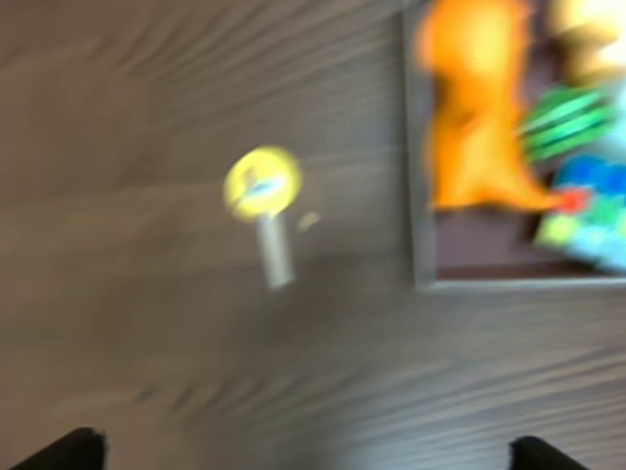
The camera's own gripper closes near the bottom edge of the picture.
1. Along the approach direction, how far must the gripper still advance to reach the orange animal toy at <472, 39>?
26.1 centimeters.
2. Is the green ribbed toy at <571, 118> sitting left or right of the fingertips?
Right.
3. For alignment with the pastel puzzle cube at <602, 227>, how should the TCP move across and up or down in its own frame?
Right: 17.3 centimeters / down: 3.8 centimeters.
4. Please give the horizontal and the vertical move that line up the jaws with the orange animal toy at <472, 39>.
Right: 9.6 centimeters / up: 6.1 centimeters.
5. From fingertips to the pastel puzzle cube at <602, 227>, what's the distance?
27.6 centimeters.
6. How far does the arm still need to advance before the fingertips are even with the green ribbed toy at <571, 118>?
24.2 centimeters.
